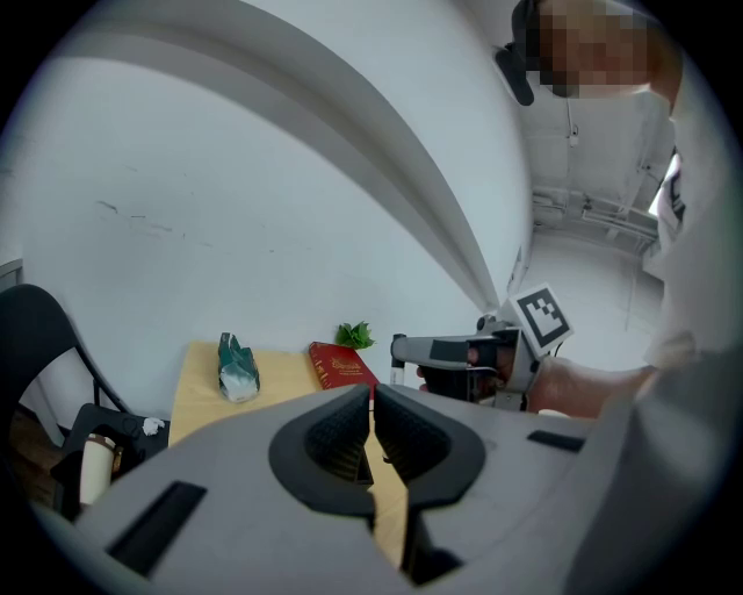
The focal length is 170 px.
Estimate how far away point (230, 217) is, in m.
0.337
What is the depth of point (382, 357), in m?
0.897
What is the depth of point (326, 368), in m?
0.487
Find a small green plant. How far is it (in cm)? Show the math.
Position in the image: (354, 337)
Opposite edges: (335, 337), (369, 335)
Span in the image = sqrt((369 - 335)**2 + (337 - 335)**2) = 34 px
True span ~ 14.1 cm
Distance = focal length * true span / span in the image = 170 * 14.1 / 34 = 70.5 cm
